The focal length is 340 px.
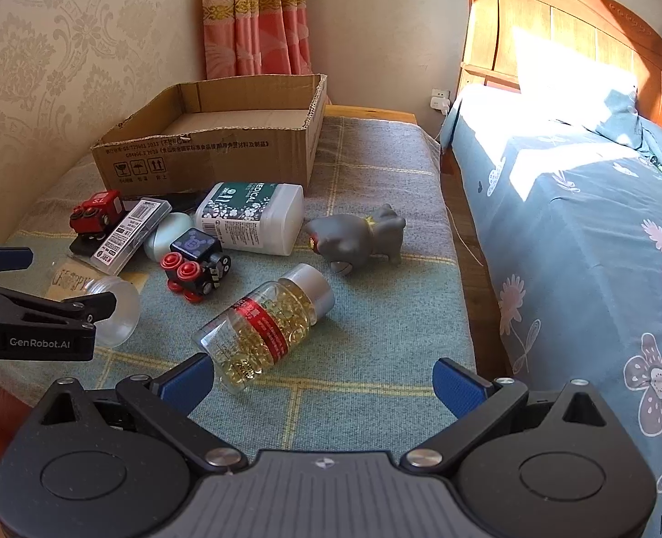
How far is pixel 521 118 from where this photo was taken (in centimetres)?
91.6

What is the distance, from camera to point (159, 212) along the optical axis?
28.3 cm

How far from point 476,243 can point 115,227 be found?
1.091 meters

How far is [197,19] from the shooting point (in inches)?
29.54

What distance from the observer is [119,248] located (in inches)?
10.36

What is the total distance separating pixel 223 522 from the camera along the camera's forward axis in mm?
38

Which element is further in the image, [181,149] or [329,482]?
[181,149]

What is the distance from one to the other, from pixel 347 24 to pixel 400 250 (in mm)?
1361

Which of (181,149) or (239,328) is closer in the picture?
(239,328)

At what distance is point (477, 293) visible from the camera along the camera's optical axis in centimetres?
96.3

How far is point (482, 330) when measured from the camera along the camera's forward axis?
2.812 ft

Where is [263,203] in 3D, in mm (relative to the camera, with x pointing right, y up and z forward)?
(-56, 54, 275)

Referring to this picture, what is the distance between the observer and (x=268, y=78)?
1.547 ft

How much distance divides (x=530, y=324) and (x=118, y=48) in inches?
40.22

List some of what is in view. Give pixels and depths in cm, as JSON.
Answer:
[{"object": "bed", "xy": [587, 221], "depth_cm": 54.0}]

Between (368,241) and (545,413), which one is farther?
(368,241)

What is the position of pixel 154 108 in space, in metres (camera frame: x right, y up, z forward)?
(-0.260, 0.242, 0.417)

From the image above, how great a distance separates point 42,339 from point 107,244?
0.620 feet
